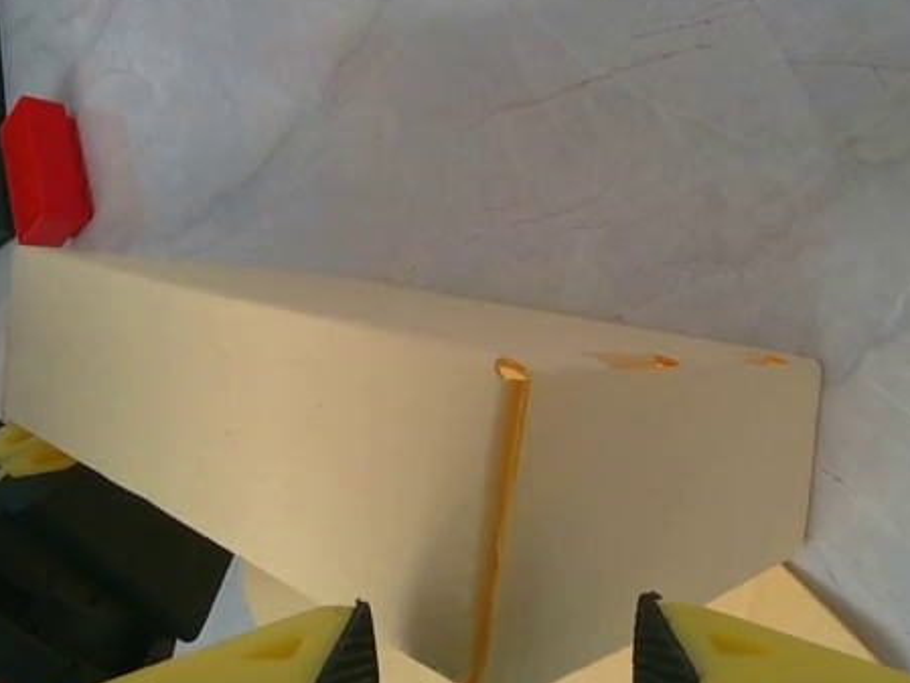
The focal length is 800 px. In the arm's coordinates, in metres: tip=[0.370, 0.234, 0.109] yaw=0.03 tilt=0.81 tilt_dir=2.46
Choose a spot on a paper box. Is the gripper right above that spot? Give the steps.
Paper box: pixel (485, 469)
Going straight down, the gripper lands at: (519, 638)
Offset right in the image ≈ 0.000 m
Offset up in the image ≈ 0.021 m
Image right, in the arm's axes = (cos(yaw), sin(yaw)) = (cos(0.03), sin(0.03)) = (1.000, 0.030)
Image up, in the arm's axes = (-sin(yaw), cos(yaw)) = (-0.030, 1.000)
Move = offset right × image right + offset up × image up = 0.000 × (1.000, 0.030) + 0.021 × (-0.030, 1.000) = (-0.001, 0.021) m
Target = tip + move = (0.370, 0.234) + (-0.001, 0.021) = (0.369, 0.255) m
Distance to move = √((-0.001)² + 0.021²) = 0.021 m
Lined up (within 0.02 m)? 0.021 ≥ 0.02, so no
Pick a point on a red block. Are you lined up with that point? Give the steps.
Red block: pixel (39, 130)
Going straight down, the gripper lands at: (519, 638)
Offset right in the image ≈ -0.335 m
Offset up in the image ≈ 0.149 m
Image right, in the arm's axes = (cos(yaw), sin(yaw)) = (cos(0.03), sin(0.03)) = (1.000, 0.030)
Image up, in the arm's axes = (-sin(yaw), cos(yaw)) = (-0.030, 1.000)
Move = offset right × image right + offset up × image up = -0.335 × (1.000, 0.030) + 0.149 × (-0.030, 1.000) = (-0.339, 0.139) m
Target = tip + move = (0.370, 0.234) + (-0.339, 0.139) = (0.031, 0.373) m
Distance to move = √((-0.339)² + 0.139²) = 0.366 m
Lined up (within 0.02 m)? 0.366 ≥ 0.02, so no
